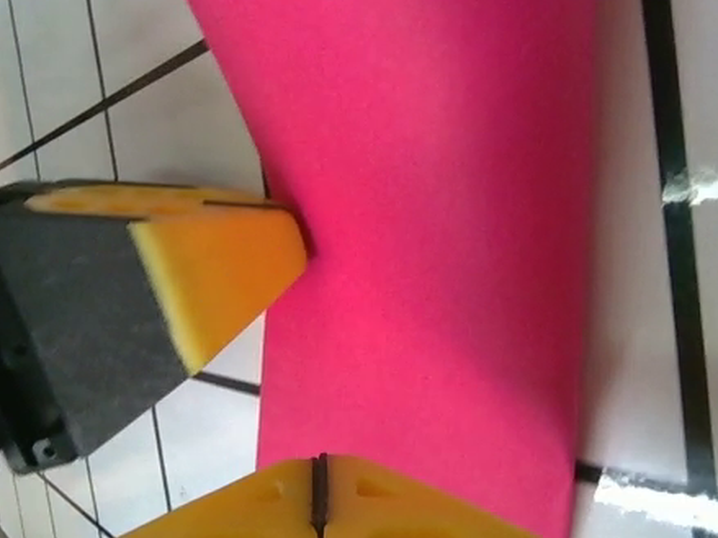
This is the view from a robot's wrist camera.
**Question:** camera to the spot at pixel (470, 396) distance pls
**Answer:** 13 cm.

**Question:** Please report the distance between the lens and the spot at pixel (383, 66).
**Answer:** 13 cm.

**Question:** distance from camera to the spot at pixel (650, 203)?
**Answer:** 10 cm.

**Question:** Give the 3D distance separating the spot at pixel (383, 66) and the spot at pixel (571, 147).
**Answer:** 4 cm.

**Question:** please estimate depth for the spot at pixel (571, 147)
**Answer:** 10 cm.

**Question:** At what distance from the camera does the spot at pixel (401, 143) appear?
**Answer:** 13 cm.

